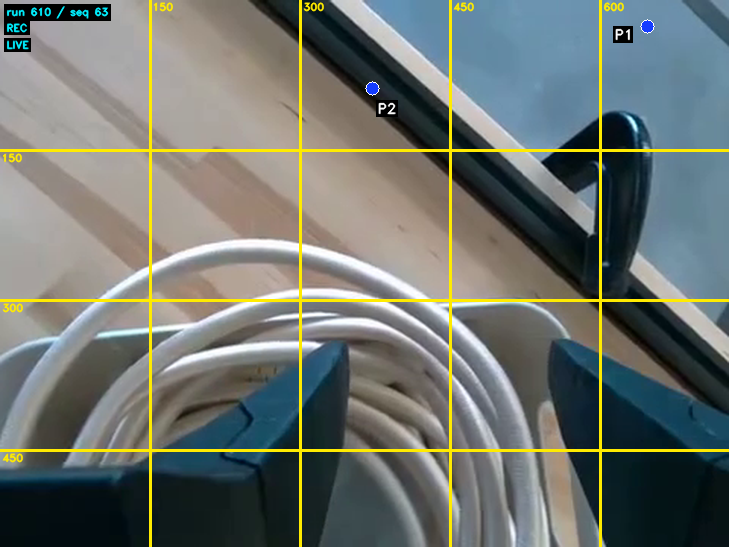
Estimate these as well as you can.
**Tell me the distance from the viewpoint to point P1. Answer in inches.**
49.3

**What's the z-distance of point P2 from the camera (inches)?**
10.3

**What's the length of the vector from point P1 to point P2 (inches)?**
54.2

